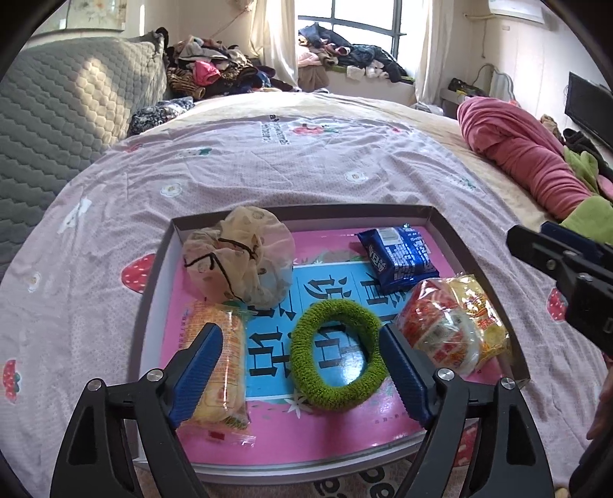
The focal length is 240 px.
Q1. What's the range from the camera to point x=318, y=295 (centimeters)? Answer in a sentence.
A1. It's 19.8 cm away.

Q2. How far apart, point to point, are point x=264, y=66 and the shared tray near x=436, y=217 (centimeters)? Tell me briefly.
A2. Straight line: 200.2 cm.

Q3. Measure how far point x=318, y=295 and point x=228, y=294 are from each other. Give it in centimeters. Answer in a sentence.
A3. They're about 7.5 cm apart.

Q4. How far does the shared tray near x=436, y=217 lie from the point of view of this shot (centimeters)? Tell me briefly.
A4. Maybe 24.7 cm.

